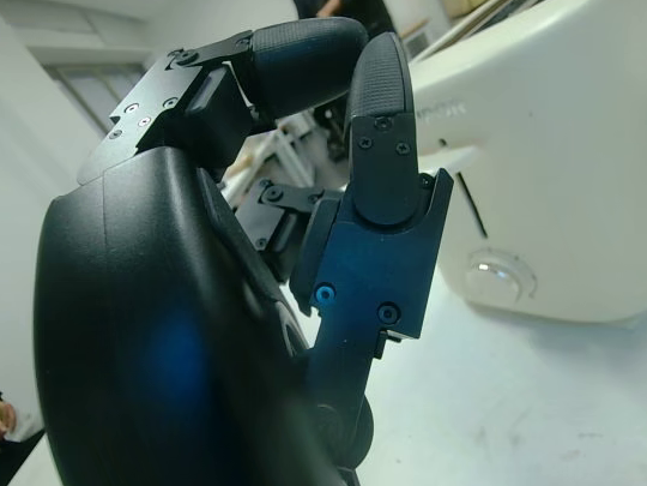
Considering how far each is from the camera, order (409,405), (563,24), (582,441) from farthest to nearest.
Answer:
1. (409,405)
2. (582,441)
3. (563,24)

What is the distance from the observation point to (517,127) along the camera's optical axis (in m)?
0.151

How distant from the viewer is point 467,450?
0.191 m

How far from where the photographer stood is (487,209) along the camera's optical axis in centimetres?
18.6

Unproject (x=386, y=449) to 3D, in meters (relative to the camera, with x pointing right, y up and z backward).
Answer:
(0.037, -0.123, -0.214)

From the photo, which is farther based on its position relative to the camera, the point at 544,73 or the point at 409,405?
the point at 409,405

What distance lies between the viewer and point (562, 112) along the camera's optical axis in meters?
0.142

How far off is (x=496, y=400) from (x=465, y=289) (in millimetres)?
67

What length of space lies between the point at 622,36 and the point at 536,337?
162mm

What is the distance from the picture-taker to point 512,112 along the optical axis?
14.8cm

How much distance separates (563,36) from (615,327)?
160 mm

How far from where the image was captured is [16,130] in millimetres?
1644

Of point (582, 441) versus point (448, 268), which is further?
point (448, 268)

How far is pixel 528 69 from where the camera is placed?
0.136 metres

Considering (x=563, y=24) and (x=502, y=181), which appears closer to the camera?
(x=563, y=24)

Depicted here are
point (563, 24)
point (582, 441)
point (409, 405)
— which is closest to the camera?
point (563, 24)

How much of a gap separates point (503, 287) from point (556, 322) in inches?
2.04

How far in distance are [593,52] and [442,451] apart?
0.643 ft

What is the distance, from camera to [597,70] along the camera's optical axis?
133 mm

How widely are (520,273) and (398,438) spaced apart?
0.393ft

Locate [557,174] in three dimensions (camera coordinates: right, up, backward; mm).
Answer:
(100, 29, -156)

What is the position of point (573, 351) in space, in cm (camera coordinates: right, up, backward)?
(13.9, -6.0, -20.3)

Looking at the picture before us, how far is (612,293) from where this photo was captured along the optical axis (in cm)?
18.4
